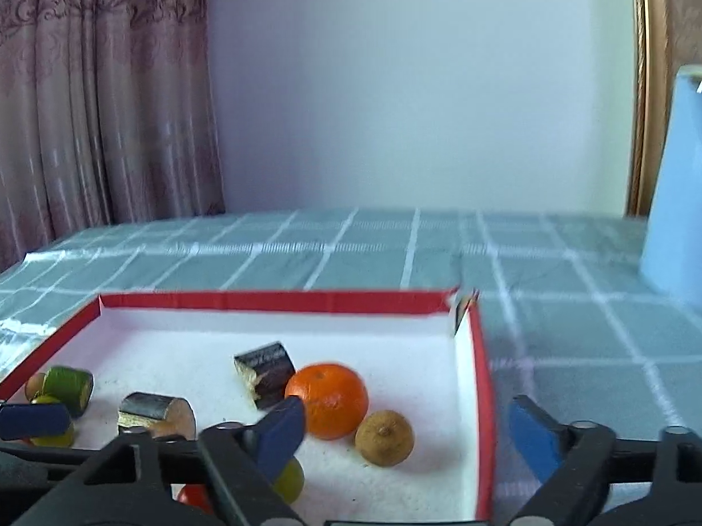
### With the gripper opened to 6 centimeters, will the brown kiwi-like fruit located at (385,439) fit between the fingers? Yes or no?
Yes

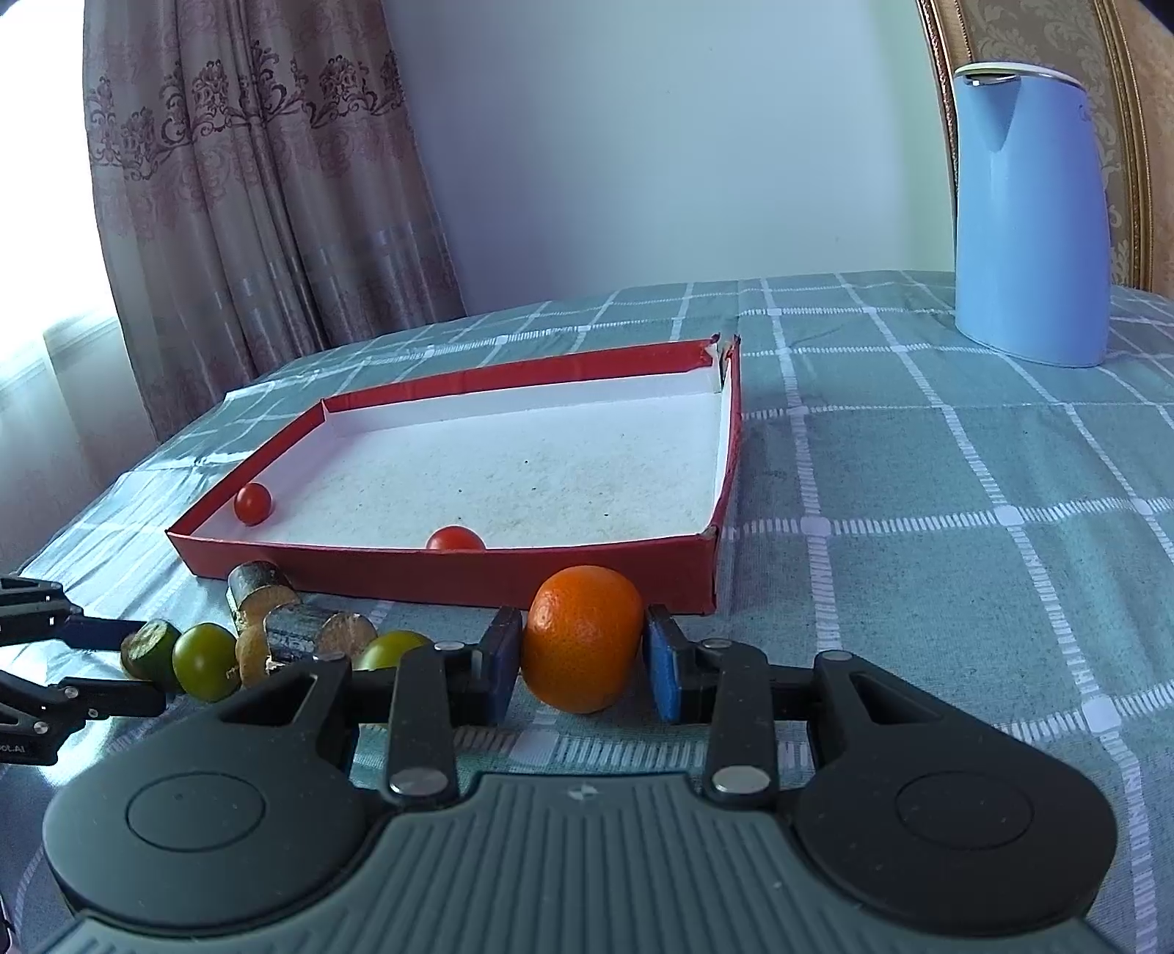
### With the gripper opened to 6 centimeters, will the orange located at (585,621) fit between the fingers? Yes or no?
Yes

